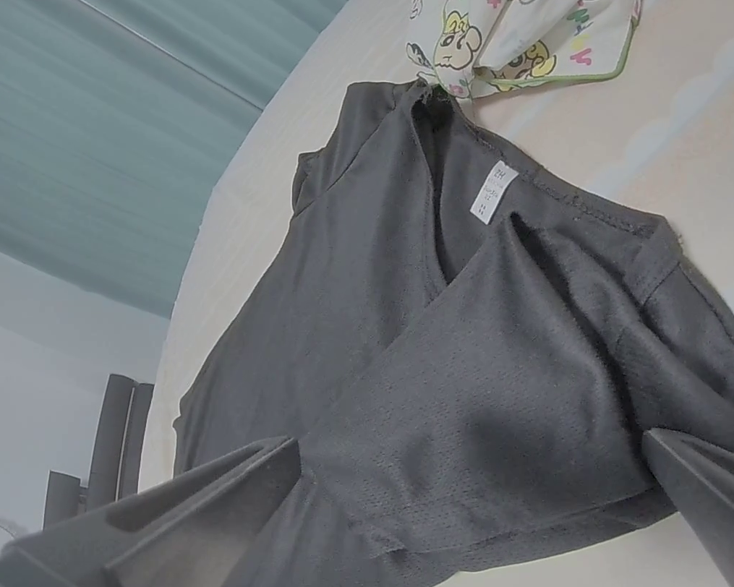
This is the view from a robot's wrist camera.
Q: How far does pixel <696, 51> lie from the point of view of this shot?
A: That's 102 millimeters.
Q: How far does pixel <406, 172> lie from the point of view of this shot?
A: That's 245 millimeters.
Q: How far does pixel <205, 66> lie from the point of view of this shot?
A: That's 1396 millimeters.
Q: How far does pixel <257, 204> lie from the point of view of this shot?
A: That's 630 millimeters.
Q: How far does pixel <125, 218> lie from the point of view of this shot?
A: That's 1933 millimeters.
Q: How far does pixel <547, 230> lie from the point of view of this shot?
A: That's 139 millimeters.
